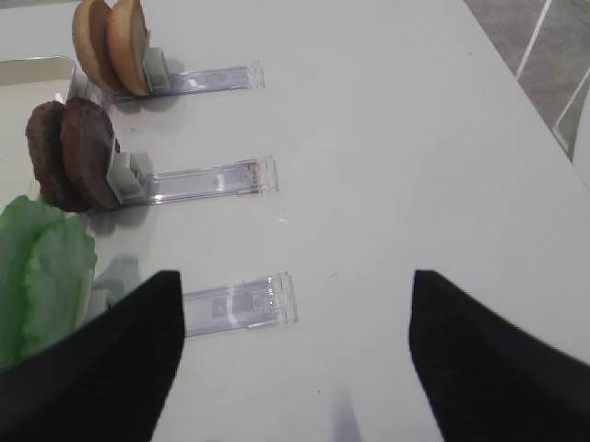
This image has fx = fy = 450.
Question: Between the table seen at (387, 137) and point (549, 286), which is nearer the lens? Reply in plain English.
Answer: Point (549, 286), by the look of it.

Question: dist the table seen at (387, 137) to point (236, 388) in mm? Reply in plain English.
Answer: My estimate is 265 millimetres.

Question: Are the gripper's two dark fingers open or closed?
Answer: open, with nothing between them

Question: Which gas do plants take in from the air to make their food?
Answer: carbon dioxide

Question: What depth would a depth sensor at the camera report for point (414, 348) in mm? Reply in plain English.
Answer: It's about 118 millimetres away.

Question: Where along the depth axis is point (236, 388), counting from the camera in mm? Reply in plain English.
Answer: 294 millimetres.

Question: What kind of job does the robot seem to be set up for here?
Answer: assembling a toy burger

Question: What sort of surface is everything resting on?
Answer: Everything is on a smooth, plain white tabletop.

